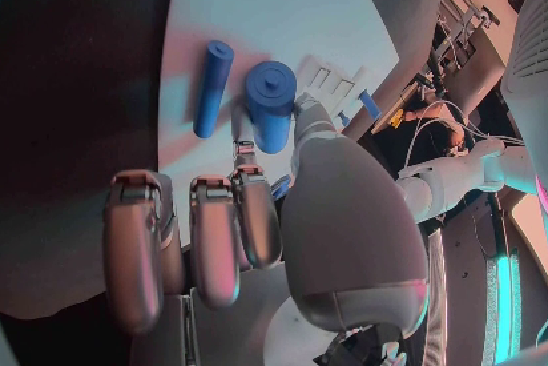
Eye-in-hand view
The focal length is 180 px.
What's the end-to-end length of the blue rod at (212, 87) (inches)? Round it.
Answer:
Roughly 2 in
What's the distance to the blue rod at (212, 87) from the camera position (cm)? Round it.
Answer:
Roughly 8 cm
